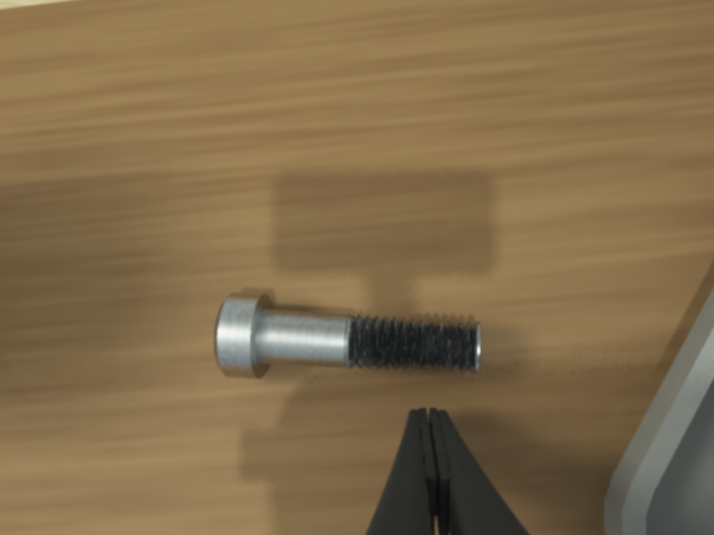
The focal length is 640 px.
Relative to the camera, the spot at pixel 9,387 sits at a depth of 20.5 cm.
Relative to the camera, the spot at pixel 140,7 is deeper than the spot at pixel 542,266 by 4.0 cm.
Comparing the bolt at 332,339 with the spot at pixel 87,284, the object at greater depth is the spot at pixel 87,284.
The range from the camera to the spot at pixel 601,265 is 19.0 cm.
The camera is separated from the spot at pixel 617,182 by 19.5 cm.
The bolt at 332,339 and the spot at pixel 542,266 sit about 6.9 cm from each other.
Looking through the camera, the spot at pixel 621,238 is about 19.1 cm away.
